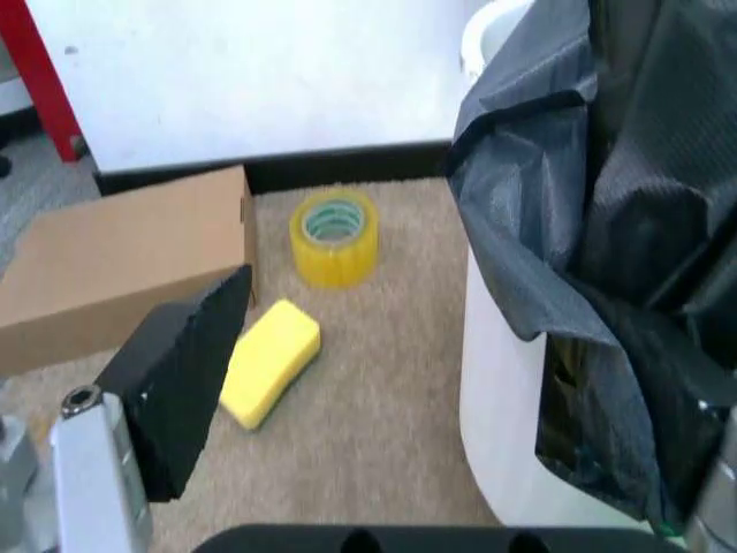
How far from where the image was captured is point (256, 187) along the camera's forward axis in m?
0.621

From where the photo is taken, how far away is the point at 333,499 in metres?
0.334

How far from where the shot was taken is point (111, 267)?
1.475ft

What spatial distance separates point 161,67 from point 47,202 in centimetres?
33.9

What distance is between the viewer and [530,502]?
0.262 m

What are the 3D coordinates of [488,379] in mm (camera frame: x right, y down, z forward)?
(84, 51, 257)

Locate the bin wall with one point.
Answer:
(507, 416)

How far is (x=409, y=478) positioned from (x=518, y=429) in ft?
0.440

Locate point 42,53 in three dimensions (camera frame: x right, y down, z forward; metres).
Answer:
(-0.553, -0.290, 0.625)

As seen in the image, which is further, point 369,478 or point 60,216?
point 60,216

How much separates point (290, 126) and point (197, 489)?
404 millimetres

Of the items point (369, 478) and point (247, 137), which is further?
point (247, 137)

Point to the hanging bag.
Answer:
(599, 232)

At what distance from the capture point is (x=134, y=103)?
55.0 cm

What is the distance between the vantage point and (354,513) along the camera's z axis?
0.327m

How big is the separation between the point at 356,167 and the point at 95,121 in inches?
15.94

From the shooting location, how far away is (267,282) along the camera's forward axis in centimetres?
50.0

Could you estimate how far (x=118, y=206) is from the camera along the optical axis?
52.4 cm

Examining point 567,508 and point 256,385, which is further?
point 256,385
